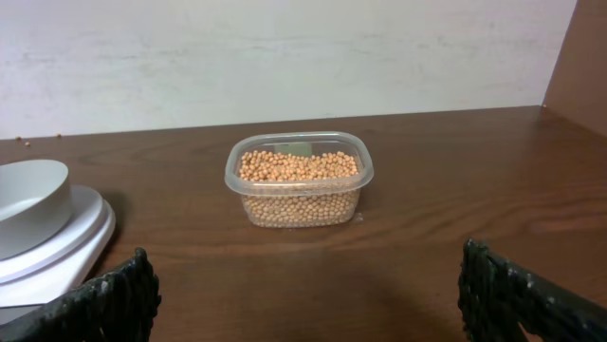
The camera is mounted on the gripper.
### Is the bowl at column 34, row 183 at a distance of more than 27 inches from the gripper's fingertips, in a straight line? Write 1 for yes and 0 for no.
0

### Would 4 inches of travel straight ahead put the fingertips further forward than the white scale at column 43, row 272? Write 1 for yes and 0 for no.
0

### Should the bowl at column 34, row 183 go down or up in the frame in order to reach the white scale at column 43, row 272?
down

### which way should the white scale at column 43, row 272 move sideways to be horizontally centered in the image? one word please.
right

